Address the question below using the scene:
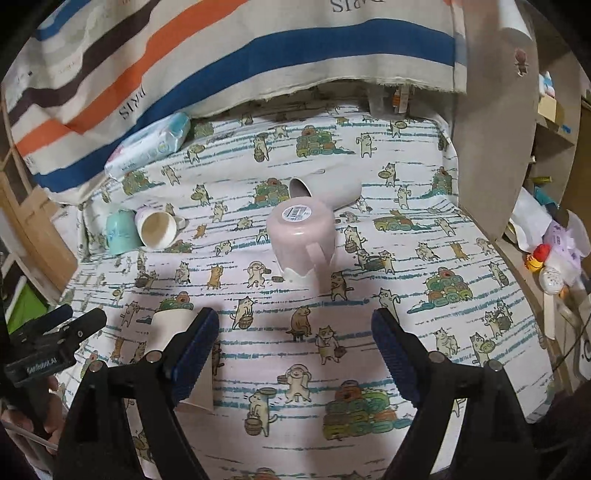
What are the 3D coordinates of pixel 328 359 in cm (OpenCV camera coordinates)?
(3.5, 11.8, 22.2)

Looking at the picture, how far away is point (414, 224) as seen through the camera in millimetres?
357

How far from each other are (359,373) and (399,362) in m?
0.155

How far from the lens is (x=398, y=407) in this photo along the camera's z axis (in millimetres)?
169

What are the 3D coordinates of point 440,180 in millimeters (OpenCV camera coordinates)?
(327, -157, 419)

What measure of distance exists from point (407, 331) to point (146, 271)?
43.6 centimetres

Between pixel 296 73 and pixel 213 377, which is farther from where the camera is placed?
pixel 296 73

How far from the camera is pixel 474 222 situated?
1.150 ft

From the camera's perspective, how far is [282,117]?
1.358ft

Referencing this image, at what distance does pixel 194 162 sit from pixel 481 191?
56.2 cm

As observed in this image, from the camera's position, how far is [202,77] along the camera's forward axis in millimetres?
311

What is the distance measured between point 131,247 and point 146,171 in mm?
169

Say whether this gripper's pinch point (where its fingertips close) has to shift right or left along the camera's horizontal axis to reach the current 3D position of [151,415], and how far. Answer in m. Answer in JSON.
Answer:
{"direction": "left", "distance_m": 0.042}

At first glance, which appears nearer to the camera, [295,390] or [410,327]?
[295,390]

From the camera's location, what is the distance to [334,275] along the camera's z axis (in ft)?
0.997

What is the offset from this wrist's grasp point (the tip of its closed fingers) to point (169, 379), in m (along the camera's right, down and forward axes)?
(-0.046, 0.010, -0.068)

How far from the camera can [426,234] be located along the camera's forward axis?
340 mm

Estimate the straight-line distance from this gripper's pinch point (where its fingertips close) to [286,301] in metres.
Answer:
0.159

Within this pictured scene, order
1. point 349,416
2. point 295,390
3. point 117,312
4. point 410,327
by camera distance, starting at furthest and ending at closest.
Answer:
point 117,312 > point 410,327 > point 295,390 > point 349,416

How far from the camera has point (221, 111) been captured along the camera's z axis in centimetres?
38.8

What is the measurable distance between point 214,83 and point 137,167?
0.770 ft

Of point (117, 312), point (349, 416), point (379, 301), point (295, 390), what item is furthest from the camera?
point (117, 312)

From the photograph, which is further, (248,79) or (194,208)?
(194,208)

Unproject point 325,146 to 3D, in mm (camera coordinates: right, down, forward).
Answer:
(57, -193, 393)

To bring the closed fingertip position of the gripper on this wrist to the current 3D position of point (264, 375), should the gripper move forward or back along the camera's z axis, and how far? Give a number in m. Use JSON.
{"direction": "forward", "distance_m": 0.088}

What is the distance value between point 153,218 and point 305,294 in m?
0.328

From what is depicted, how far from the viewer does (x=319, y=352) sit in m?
0.230
